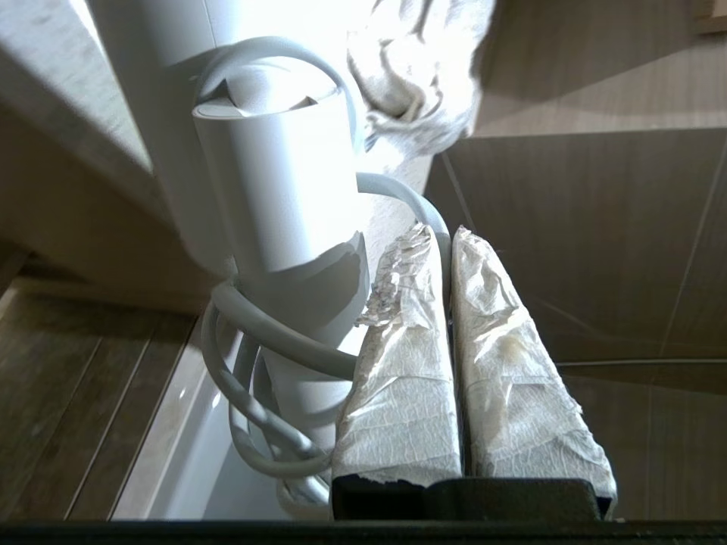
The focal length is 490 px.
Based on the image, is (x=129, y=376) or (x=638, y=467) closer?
(x=129, y=376)

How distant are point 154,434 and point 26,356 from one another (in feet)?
0.84

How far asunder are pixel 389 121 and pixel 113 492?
49.2 centimetres

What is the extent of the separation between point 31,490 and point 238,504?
238mm

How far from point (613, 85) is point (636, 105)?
0.04 m

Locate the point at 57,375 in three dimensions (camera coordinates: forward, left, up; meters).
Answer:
(0.655, 0.395, -0.134)

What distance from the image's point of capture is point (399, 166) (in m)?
0.46

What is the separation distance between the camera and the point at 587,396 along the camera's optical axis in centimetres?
113.8

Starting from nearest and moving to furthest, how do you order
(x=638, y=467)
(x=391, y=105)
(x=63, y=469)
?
(x=391, y=105) < (x=63, y=469) < (x=638, y=467)

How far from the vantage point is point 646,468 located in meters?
1.03

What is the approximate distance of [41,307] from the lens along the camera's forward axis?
724 millimetres

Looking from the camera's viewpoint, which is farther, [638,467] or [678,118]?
[638,467]

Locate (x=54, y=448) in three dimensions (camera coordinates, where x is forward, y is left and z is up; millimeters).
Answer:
(609, 371, -212)

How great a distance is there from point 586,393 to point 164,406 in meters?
0.96

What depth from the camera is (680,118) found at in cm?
44.7

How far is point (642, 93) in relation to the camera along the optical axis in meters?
0.47

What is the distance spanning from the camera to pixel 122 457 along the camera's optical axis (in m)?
0.57

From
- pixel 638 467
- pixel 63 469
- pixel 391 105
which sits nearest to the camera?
pixel 391 105

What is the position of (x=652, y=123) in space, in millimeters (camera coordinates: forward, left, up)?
(459, -286, 149)

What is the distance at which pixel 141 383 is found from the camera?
60.9 cm

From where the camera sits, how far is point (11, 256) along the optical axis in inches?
24.16

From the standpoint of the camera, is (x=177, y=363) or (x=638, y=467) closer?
(x=177, y=363)

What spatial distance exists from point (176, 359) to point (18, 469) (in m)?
0.23
